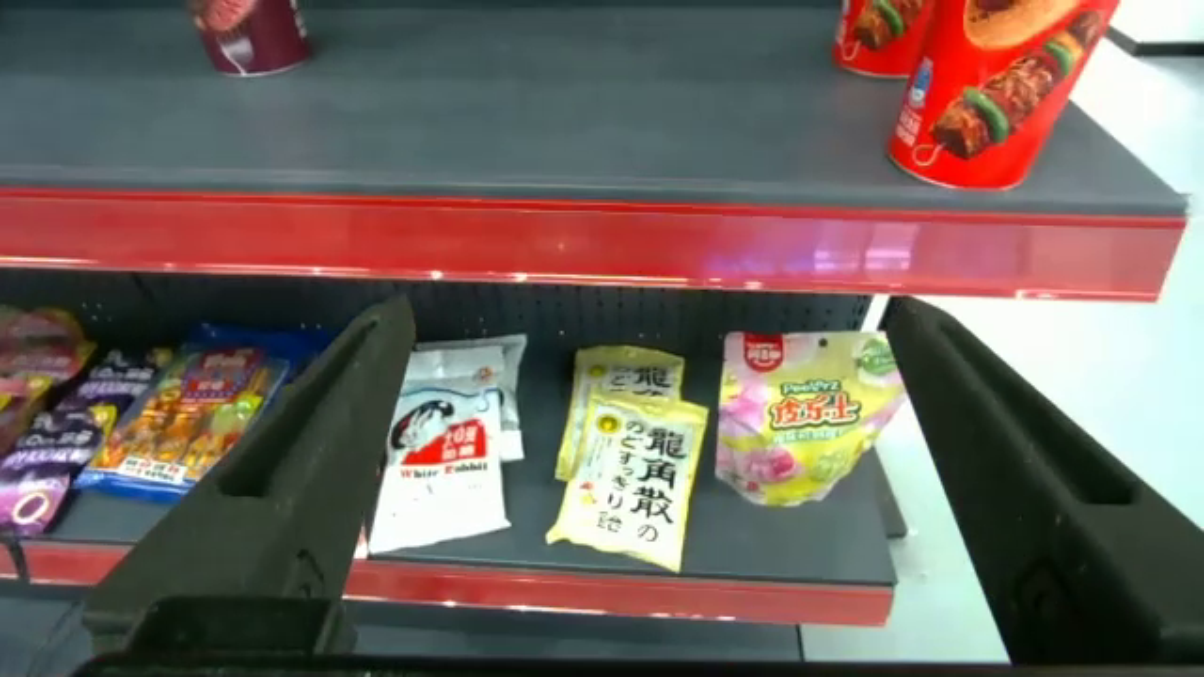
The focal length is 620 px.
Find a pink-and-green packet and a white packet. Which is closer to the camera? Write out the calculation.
Pink-and-green packet: pixel (809, 416), depth ≈ 56.8 cm
White packet: pixel (443, 461), depth ≈ 64.3 cm
Depths: 56.8 < 64.3
Closer to the camera: pink-and-green packet
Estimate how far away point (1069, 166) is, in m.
0.30
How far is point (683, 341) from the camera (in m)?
0.79
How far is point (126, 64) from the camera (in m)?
0.44
